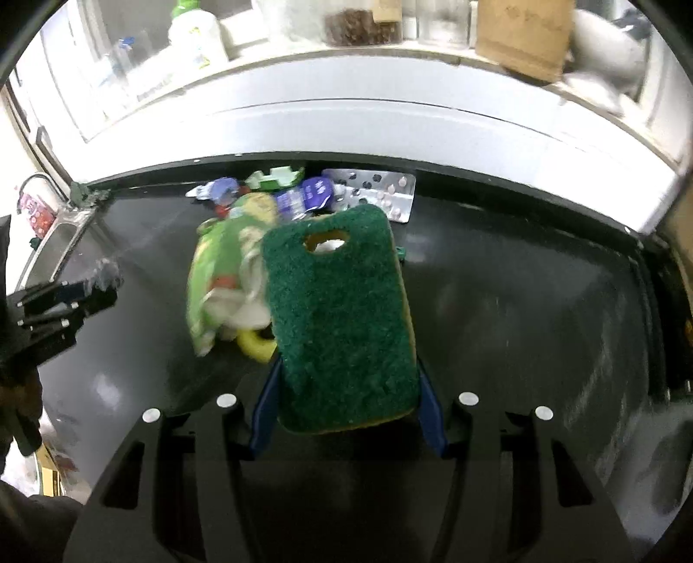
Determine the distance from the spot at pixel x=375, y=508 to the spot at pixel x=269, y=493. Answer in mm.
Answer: 85 millimetres
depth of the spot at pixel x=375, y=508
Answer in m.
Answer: 0.146 metres
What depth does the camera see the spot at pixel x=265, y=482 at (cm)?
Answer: 16.2 centimetres
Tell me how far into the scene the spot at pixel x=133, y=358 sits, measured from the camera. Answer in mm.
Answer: 224 millimetres
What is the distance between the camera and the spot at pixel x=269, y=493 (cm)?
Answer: 15.7 centimetres
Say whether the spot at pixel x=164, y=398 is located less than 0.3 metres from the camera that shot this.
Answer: yes
